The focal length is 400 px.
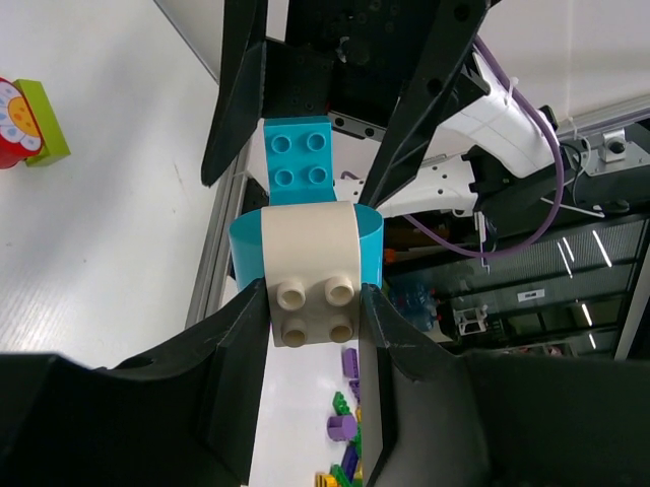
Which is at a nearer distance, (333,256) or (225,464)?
(225,464)

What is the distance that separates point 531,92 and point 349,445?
2.462 feet

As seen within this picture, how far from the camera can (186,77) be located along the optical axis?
0.582 meters

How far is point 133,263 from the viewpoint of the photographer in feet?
1.353

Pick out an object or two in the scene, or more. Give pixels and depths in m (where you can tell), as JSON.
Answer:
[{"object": "cyan oval plate", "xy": [244, 249], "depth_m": 0.150}, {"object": "cyan brick", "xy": [301, 162]}, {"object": "white brick", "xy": [313, 284], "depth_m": 0.134}]

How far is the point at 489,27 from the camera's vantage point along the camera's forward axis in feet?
2.080

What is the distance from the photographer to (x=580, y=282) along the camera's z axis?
4203mm

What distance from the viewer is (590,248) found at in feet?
13.285

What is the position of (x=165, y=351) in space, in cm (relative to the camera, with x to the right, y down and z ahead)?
(-3.3, 2.2, 8.3)

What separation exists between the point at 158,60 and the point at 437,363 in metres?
0.588

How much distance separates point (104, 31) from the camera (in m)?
0.455

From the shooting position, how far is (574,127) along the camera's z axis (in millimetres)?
782

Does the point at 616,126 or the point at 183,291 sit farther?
the point at 616,126

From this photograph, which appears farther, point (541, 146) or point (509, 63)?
point (509, 63)

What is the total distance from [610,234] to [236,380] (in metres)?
4.852

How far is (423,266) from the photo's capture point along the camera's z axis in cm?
428.7

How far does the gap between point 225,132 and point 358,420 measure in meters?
0.731

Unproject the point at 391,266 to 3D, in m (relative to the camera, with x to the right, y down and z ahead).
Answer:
(0.730, 0.210, 4.394)
